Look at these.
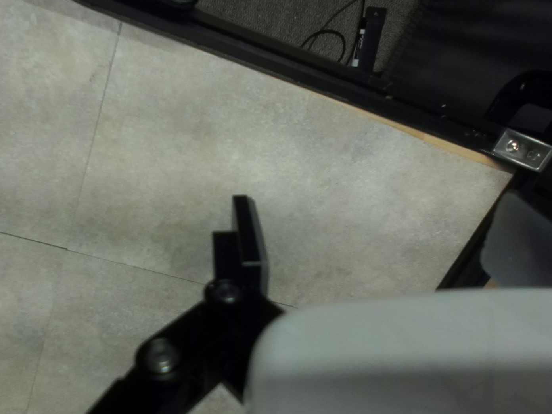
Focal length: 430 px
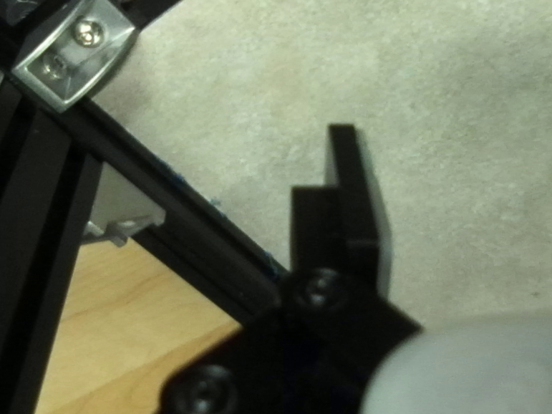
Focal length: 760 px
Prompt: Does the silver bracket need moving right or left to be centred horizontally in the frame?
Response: right

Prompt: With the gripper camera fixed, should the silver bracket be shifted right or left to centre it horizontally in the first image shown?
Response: left

